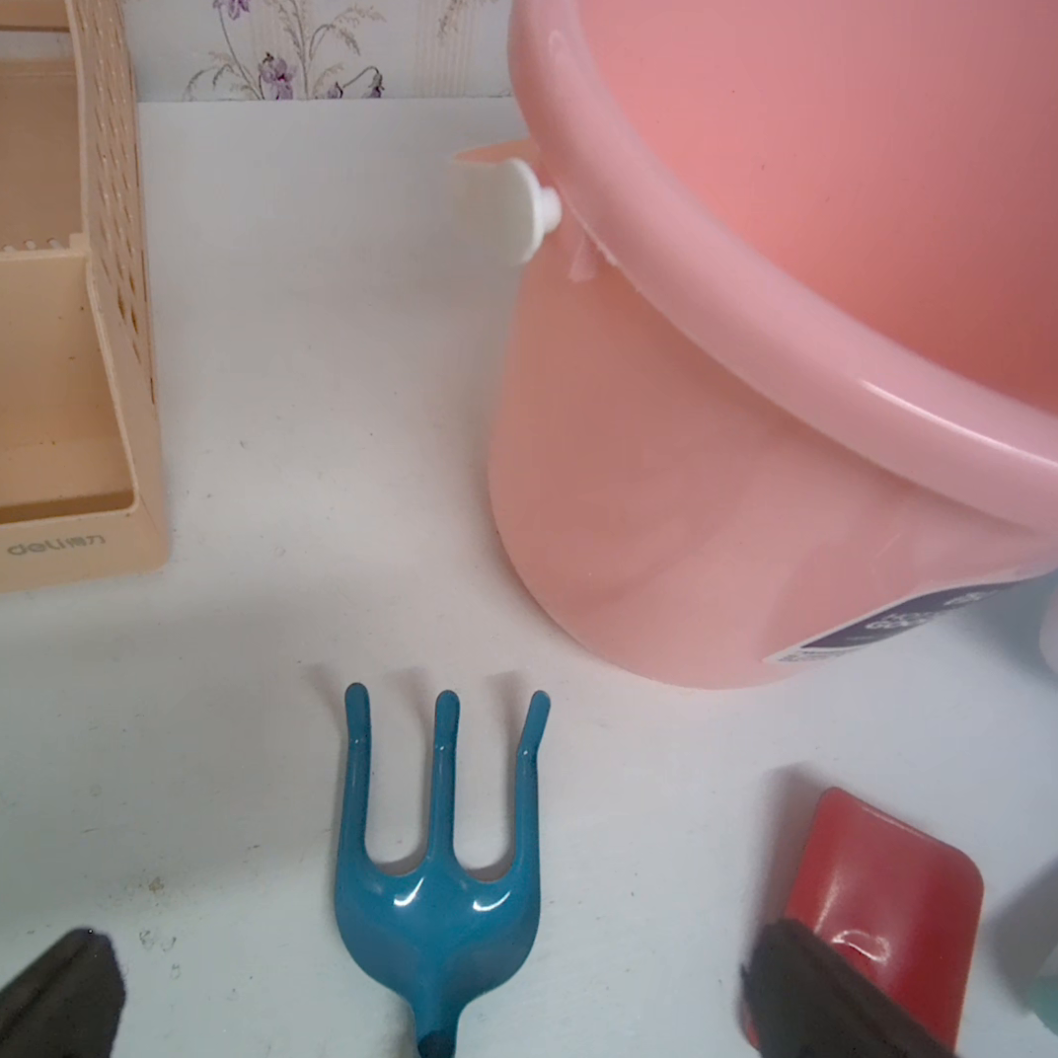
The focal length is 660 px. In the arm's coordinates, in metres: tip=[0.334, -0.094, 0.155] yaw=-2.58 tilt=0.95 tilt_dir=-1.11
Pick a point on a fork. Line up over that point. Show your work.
Fork: at (438, 895)
Spot straight below the gripper: (384, 948)
Gap right in the image ≈ 0.018 m
Gap up in the image ≈ 0.014 m
Image right, in the arm's axes = (cos(yaw), sin(yaw)) = (cos(-2.58), sin(-2.58)) = (-0.846, -0.533)
Image up, in the arm's axes = (-sin(yaw), cos(yaw)) = (0.533, -0.846)
Move = gap right * image right + gap up * image up = 0.018 * (-0.846, -0.533) + 0.014 * (0.533, -0.846) = (-0.008, -0.021) m
Target = tip + move = (0.334, -0.094) + (-0.008, -0.021) = (0.326, -0.115) m
Distance to move = sqrt((-0.008)^2 + (-0.021)^2) = 0.022 m
Lined up to begin with (within 0.02 m)? 0.022 >= 0.02, so no
